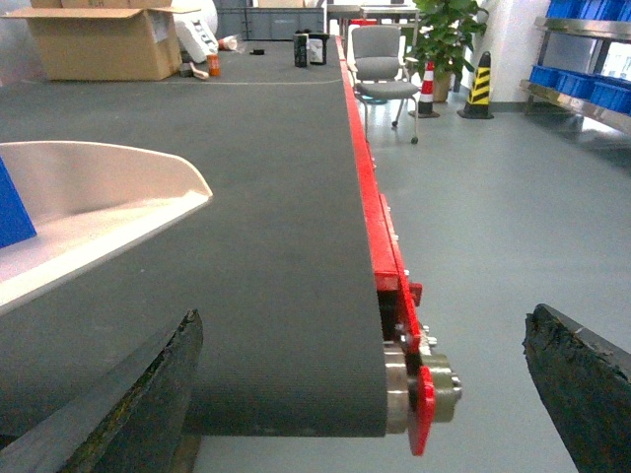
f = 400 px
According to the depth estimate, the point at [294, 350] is 0.379 m from the camera.
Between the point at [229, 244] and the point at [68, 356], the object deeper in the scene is the point at [229, 244].
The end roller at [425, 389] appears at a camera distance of 0.336 m.
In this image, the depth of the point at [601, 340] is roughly 0.086 m.
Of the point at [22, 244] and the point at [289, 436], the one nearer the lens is the point at [22, 244].
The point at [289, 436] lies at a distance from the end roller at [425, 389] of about 0.125 m.
